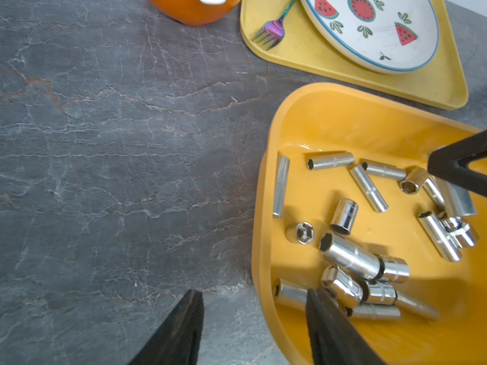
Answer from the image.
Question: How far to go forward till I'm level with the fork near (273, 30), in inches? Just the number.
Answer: 8

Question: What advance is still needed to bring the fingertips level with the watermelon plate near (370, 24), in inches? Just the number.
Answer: 10

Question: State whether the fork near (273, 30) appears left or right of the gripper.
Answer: right

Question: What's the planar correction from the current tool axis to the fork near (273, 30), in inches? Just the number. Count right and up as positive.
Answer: +1, +5

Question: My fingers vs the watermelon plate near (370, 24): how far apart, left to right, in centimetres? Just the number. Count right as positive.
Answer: +15

